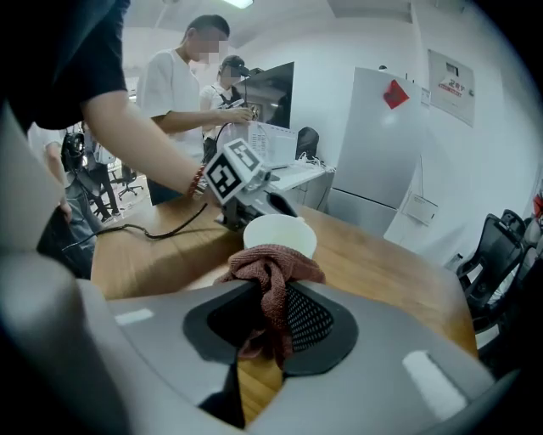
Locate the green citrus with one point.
not in view
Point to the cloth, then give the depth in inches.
(272, 273), 4.0 inches
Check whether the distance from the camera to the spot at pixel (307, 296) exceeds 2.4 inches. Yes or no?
yes
